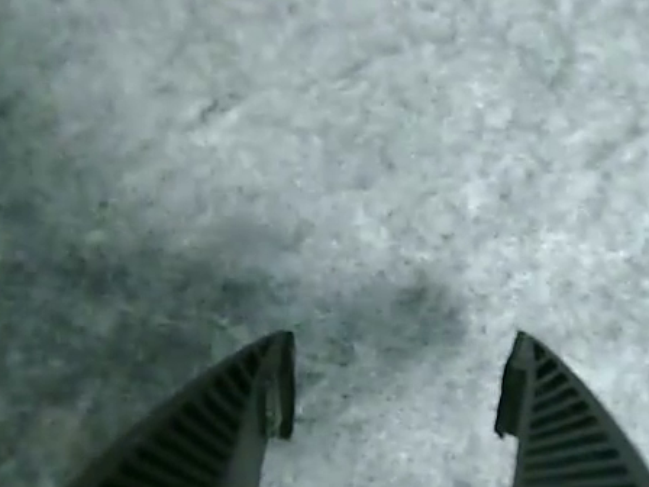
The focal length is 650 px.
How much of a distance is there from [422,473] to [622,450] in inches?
2.00

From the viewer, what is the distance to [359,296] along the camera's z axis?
13.7 cm

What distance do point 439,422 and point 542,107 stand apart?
0.236 feet

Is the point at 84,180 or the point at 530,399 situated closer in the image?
the point at 530,399

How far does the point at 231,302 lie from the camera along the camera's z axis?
0.135m

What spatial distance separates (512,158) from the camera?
14.2 centimetres

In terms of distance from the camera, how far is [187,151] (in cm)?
13.7

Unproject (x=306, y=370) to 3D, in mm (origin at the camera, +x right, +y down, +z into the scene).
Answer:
(-4, 26, 135)

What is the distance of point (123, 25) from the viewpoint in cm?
13.8

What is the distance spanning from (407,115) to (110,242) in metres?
0.068

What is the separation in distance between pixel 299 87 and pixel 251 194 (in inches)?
1.00

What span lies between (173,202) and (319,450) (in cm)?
5.9

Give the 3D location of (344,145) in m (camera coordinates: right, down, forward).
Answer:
(0.004, -0.021, 0.139)

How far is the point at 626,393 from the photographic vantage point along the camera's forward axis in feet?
0.456

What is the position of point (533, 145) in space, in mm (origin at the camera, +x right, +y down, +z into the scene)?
(46, -22, 143)

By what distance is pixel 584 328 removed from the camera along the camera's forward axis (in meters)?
0.140

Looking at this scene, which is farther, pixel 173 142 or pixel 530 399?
pixel 173 142

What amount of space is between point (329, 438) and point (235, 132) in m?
0.066

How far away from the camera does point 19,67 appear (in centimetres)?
13.6

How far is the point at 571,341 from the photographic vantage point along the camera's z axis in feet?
0.456

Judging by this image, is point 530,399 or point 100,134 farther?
point 100,134
